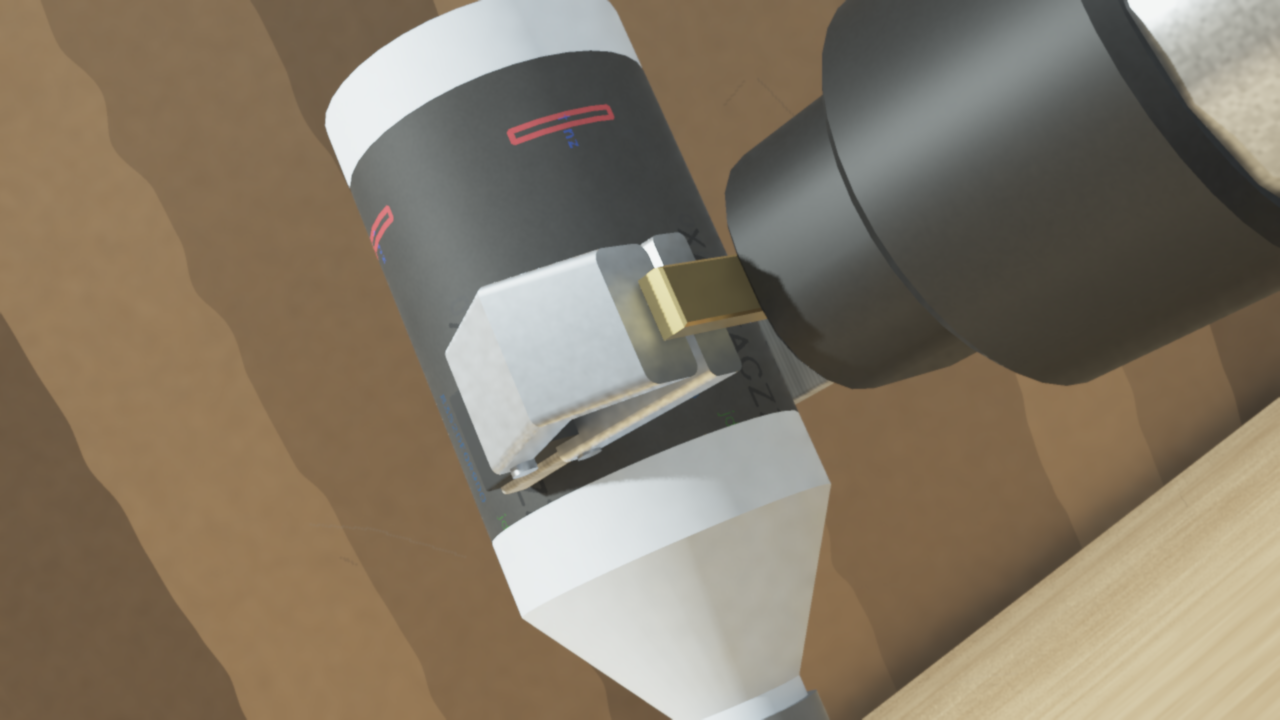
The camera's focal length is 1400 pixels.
(1) The spot at (667, 422) nearer to the lens than the spot at (344, 187)? (Y/N)
Solution: Y
(2) The spot at (742, 529) nearer to the lens than the spot at (316, 350)? (Y/N)
Solution: Y
(3) The spot at (1190, 367) nearer to the lens than the spot at (984, 181)? (Y/N)
Solution: N
